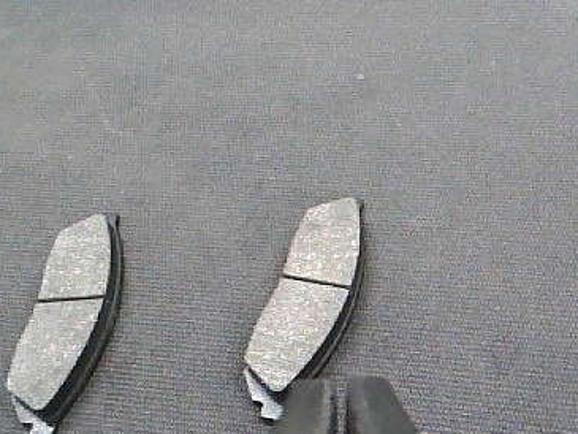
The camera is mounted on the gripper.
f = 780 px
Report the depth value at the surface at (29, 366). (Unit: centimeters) 33.4 centimeters.
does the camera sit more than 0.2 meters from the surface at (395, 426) No.
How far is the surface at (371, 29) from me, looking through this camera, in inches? 17.7 inches.
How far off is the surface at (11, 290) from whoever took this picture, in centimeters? 37.9 centimeters.
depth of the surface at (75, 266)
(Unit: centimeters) 36.4 centimeters.
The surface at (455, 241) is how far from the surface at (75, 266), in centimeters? 17.2 centimeters.
